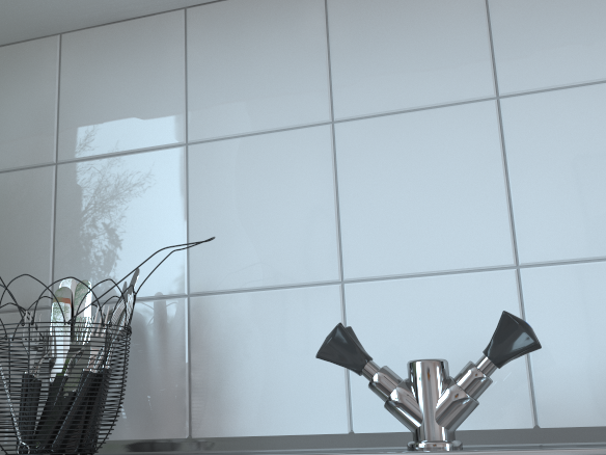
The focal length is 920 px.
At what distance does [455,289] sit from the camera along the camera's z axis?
38.9 inches

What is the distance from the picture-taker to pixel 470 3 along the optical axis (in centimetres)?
104

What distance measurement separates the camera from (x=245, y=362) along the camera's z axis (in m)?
1.04

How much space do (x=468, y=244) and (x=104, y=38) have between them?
549mm

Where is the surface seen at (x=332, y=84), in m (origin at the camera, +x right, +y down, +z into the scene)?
(0.03, -0.17, 1.08)

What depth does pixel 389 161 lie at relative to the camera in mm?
1038

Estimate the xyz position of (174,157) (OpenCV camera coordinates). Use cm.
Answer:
(-16, -9, 112)

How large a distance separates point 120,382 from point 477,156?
1.52 ft

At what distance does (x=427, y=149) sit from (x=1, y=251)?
0.56 m

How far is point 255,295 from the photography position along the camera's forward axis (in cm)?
106

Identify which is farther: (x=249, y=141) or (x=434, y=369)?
(x=249, y=141)

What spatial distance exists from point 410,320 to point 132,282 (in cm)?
31

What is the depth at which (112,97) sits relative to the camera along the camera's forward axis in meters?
1.17

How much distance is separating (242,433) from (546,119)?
18.6 inches

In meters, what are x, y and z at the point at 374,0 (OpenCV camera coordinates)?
(0.08, -0.27, 1.08)

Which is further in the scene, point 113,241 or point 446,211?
point 113,241

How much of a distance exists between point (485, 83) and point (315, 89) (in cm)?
19

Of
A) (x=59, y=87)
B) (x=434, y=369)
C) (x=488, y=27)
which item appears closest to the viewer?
(x=434, y=369)

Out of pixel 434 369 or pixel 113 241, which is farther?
pixel 113 241

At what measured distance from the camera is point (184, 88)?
1.14 metres

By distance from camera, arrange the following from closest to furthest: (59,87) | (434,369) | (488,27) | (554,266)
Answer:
(434,369) → (554,266) → (488,27) → (59,87)

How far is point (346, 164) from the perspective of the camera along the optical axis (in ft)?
3.46

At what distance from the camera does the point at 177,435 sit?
3.45 ft
